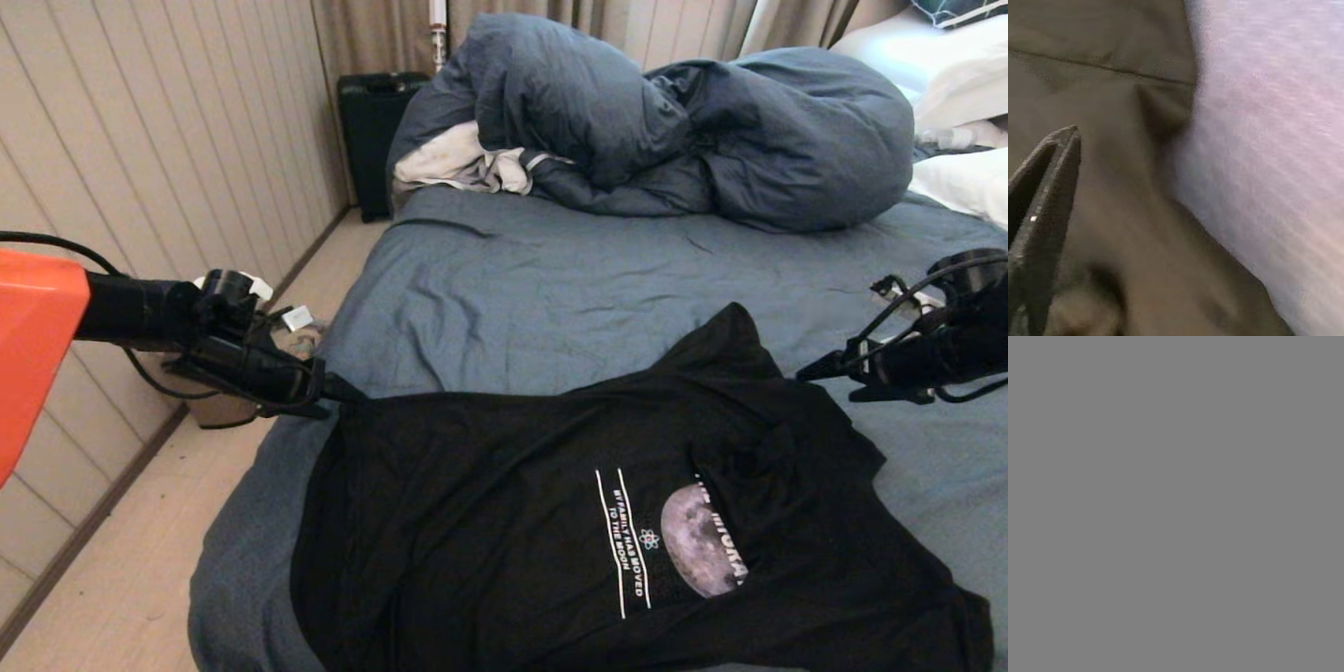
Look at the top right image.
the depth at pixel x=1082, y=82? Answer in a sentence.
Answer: From the viewpoint of this photo, pixel x=1082, y=82 is 0.174 m away.
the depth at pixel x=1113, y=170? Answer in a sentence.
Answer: From the viewpoint of this photo, pixel x=1113, y=170 is 0.171 m away.
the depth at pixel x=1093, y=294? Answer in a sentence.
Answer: From the viewpoint of this photo, pixel x=1093, y=294 is 0.173 m away.
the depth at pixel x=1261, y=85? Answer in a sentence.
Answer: From the viewpoint of this photo, pixel x=1261, y=85 is 0.155 m away.
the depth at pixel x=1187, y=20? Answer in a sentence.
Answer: From the viewpoint of this photo, pixel x=1187, y=20 is 0.160 m away.
